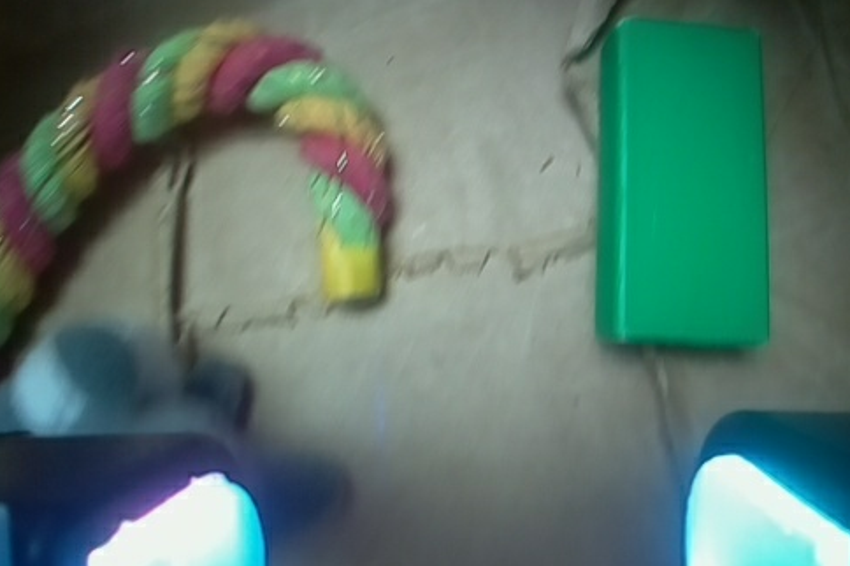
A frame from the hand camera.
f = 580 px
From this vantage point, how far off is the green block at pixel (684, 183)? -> about 10.5 cm
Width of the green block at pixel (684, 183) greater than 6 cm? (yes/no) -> no
